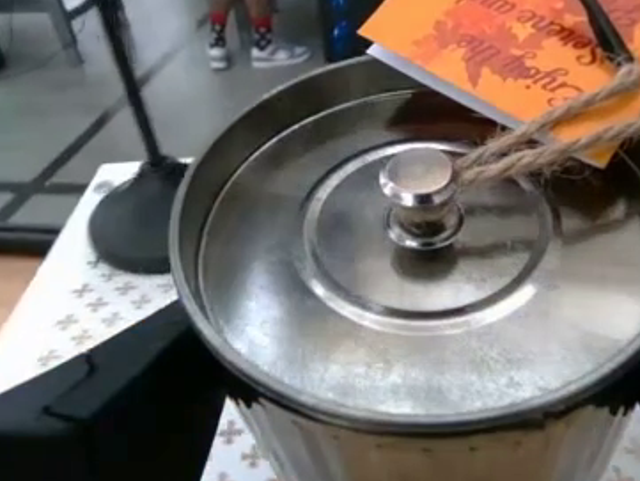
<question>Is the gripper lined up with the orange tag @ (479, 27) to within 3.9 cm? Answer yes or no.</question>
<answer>no</answer>
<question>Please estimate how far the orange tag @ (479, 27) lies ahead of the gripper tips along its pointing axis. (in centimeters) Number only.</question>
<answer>1.2</answer>
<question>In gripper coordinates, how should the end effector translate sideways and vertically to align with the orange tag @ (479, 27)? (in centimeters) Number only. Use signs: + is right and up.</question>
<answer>(0.7, 5.0)</answer>
